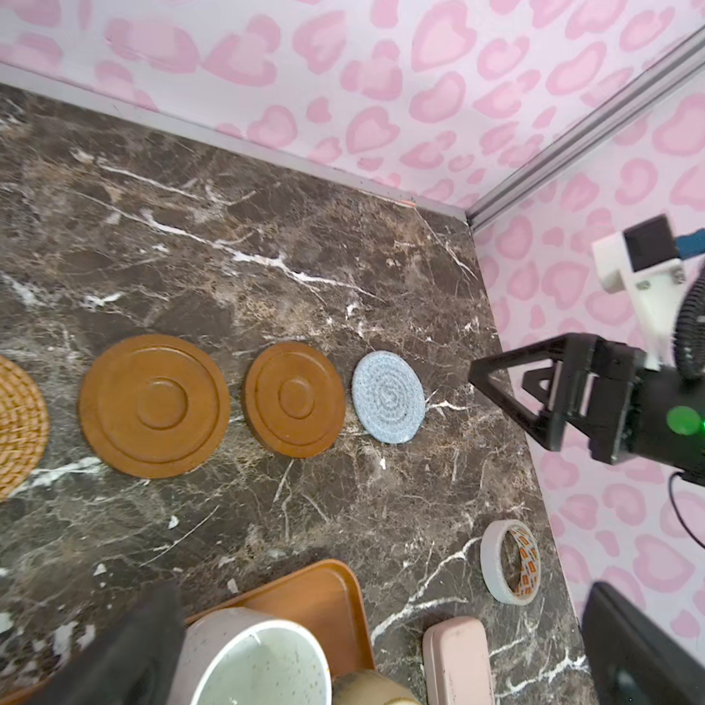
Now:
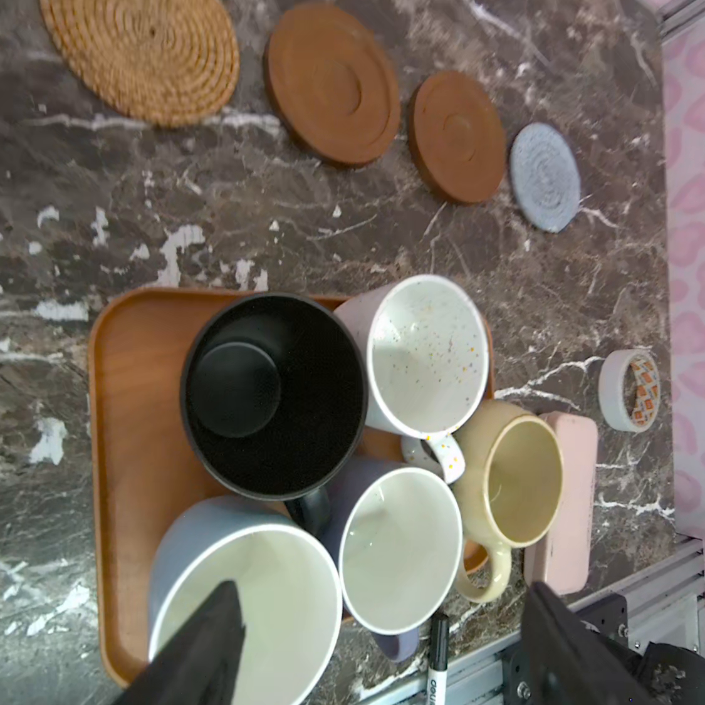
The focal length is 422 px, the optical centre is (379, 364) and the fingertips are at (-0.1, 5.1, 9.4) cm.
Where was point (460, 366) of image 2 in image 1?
[307, 684]
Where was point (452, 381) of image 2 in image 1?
[301, 701]
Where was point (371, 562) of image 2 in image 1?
out of view
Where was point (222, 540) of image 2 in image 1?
out of view
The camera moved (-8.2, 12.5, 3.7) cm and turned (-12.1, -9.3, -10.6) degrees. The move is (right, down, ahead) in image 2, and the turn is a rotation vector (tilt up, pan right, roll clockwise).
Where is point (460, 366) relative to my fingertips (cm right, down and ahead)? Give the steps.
Same point in image 1: (307, 684)
Lens distortion: small, but non-square pixels can throw off triangulation
Estimated depth ≈ 28.3 cm
Right of the camera = (x − centre x) × depth ÷ focal length = (460 − 379) × 28.3 ÷ 422 = 5.4 cm
Down from the camera = (y − centre y) × depth ÷ focal length = (366 − 364) × 28.3 ÷ 422 = 0.1 cm
From the fingertips = (right, down, depth) − fingertips = (5.4, 0.1, 28.3) − (-0.1, 5.1, 9.4) = (5.5, -5.0, 18.9) cm
Between the fingers? no
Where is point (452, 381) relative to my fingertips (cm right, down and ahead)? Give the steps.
Same point in image 1: (301, 701)
Lens distortion: small, but non-square pixels can throw off triangulation
Estimated depth ≈ 28.6 cm
Right of the camera ≈ 5.0 cm
Down from the camera ≈ 1.0 cm
From the fingertips = (right, down, depth) − fingertips = (5.0, 1.0, 28.6) − (-0.1, 5.1, 9.4) = (5.1, -4.1, 19.2) cm
Between the fingers? no
